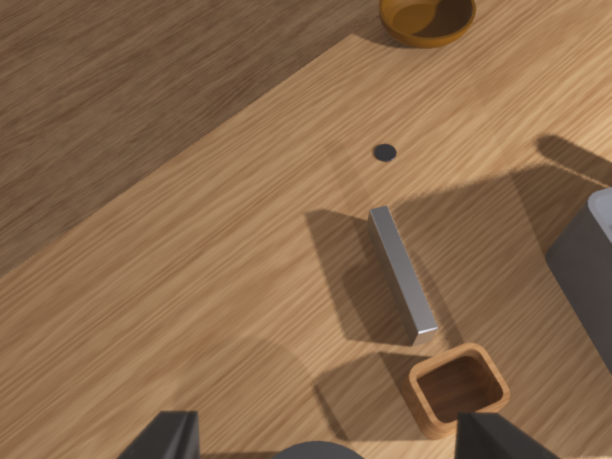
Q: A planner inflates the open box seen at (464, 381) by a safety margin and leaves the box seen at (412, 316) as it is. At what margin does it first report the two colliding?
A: Around 2 cm.
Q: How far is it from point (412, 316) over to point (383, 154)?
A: Around 22 cm.
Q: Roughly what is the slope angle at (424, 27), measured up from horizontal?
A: Around 0°.
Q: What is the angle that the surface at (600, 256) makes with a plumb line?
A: Around 0°.
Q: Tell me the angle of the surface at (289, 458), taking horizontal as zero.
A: Around 0°.
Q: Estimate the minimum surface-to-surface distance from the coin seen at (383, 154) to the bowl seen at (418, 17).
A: Around 14 cm.
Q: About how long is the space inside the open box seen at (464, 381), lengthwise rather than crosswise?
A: Around 6 cm.
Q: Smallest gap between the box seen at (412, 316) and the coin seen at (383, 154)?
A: Around 8 cm.
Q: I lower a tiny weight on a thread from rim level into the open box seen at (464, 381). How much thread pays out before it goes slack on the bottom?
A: Around 4 cm.
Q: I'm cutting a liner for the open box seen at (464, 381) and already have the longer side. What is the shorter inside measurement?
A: Around 5 cm.
